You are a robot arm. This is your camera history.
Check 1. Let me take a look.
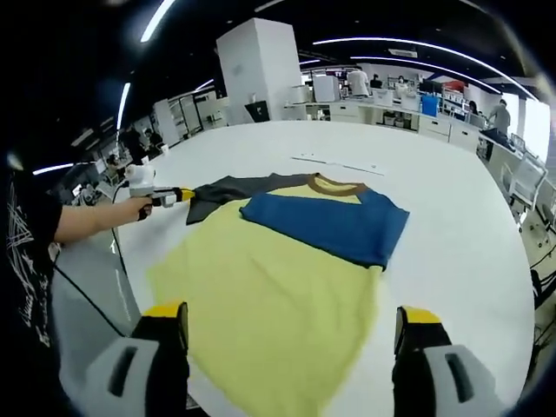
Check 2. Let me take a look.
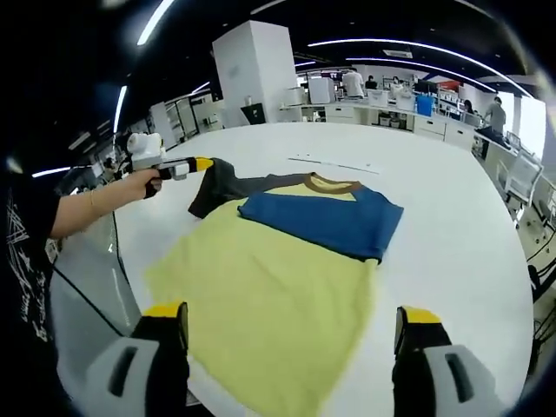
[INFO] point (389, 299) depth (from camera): 186 millimeters
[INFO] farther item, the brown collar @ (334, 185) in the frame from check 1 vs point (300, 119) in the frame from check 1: Point (300, 119) in the frame from check 1
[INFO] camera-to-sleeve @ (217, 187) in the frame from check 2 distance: 405 millimeters
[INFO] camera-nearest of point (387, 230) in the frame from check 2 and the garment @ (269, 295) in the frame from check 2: The garment @ (269, 295) in the frame from check 2
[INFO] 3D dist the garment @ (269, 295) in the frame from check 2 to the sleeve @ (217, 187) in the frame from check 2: 291 millimeters
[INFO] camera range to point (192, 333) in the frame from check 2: 185 millimeters
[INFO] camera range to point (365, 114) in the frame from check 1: 2074 millimeters
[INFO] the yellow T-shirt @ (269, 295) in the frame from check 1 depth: 224 millimeters
